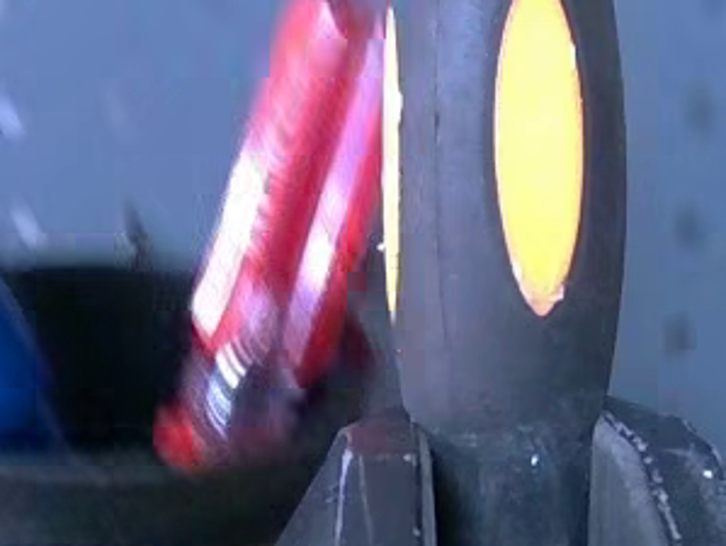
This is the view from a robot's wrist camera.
Q1. Depth estimate for the screwdriver at [498, 229], please.
(A) 9 centimeters (B) 87 centimeters (C) 19 centimeters (D) 41 centimeters
A1. A

Q2. Depth estimate for the surface at [142, 105], please.
(A) 36 centimeters (B) 20 centimeters
A2. B

Q3. Depth estimate for the surface at [98, 207], please.
(A) 37 centimeters (B) 21 centimeters
A3. B

